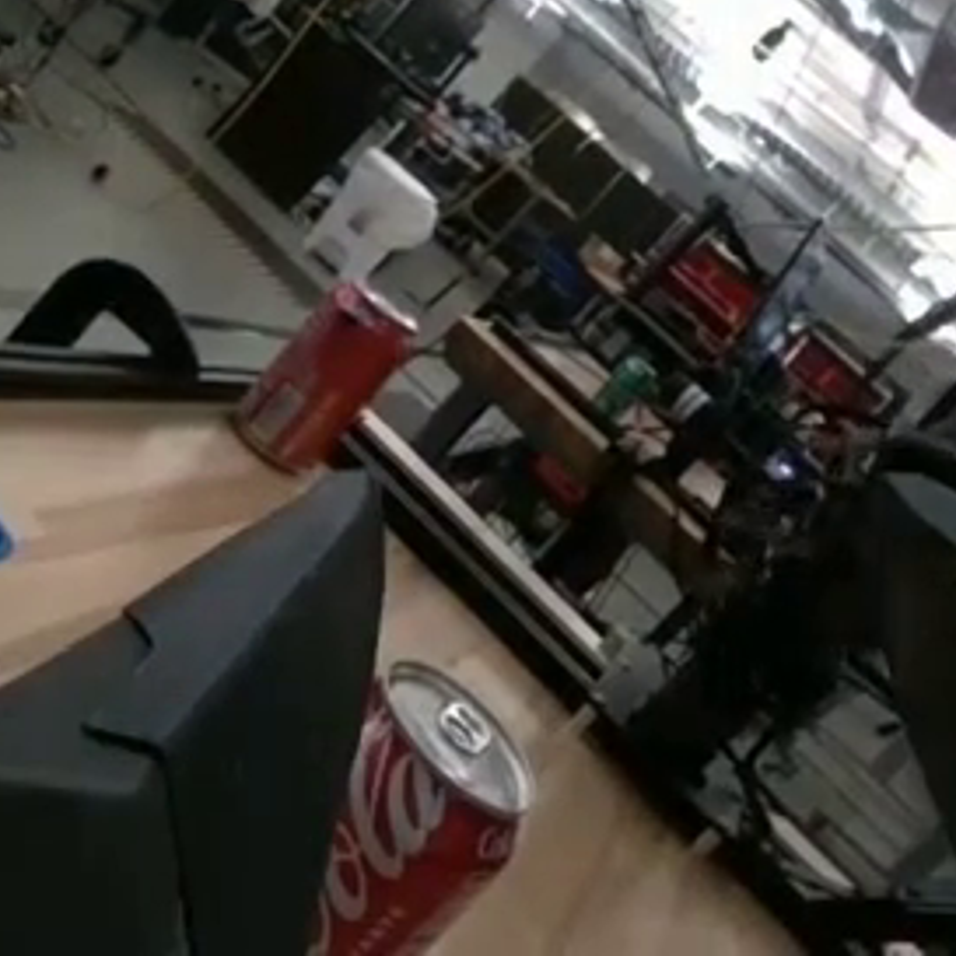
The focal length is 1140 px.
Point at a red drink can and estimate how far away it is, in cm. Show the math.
Position in the image: (313, 390)
Edge pixels: (264, 453), (384, 303)
Size in pixels = √((384 - 264)² + (453 - 303)²) = 192 px
Physical size ≈ 12.3 cm
Depth = focal length · physical size / size in pixels = 1140 · 12.3 / 192 = 73.0 cm
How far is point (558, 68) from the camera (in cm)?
539.4
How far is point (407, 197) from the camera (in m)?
5.47
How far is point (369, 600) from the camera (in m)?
0.10
